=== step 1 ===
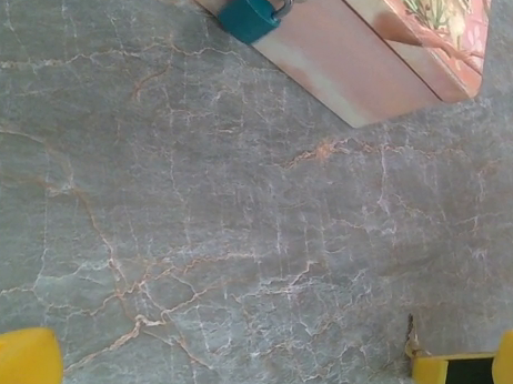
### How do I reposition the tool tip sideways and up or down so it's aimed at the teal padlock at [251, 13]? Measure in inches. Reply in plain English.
Roughly 0.5 in left and 2.2 in up.

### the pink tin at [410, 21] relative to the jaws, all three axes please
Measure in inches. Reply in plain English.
2.5 in right, 2.1 in up and 6.0 in forward in the gripper frame.

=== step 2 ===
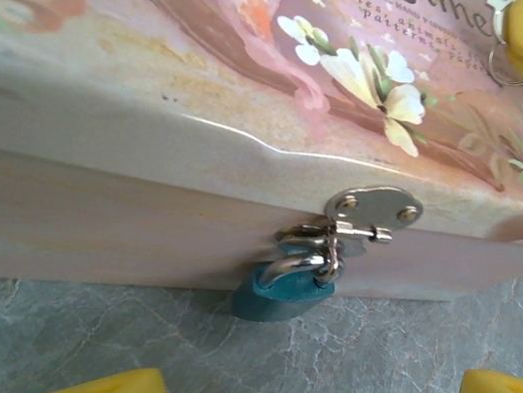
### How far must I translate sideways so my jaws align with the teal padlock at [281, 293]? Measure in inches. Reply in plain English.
Probably 0.3 in left.

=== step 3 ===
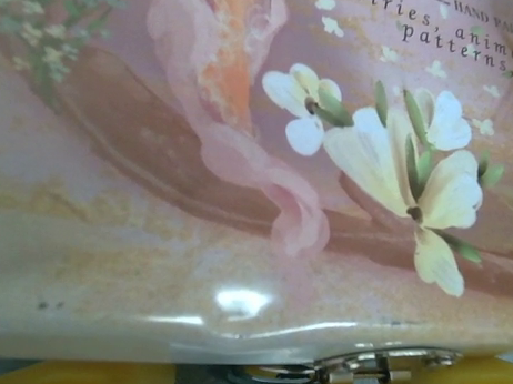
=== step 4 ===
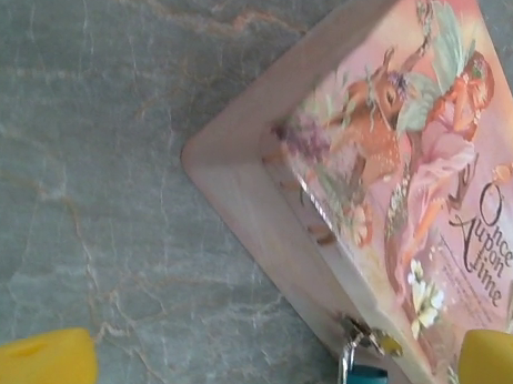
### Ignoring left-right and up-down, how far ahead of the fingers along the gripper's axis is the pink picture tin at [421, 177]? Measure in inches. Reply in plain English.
I'd say 5.0 in.

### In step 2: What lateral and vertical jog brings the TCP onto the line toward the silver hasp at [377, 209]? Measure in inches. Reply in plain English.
0.5 in right and 1.7 in up to line up with the silver hasp at [377, 209].

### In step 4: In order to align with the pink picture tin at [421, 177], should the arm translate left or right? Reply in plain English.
Right for the pink picture tin at [421, 177].

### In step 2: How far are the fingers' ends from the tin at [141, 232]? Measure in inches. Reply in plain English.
It's 2.1 in.

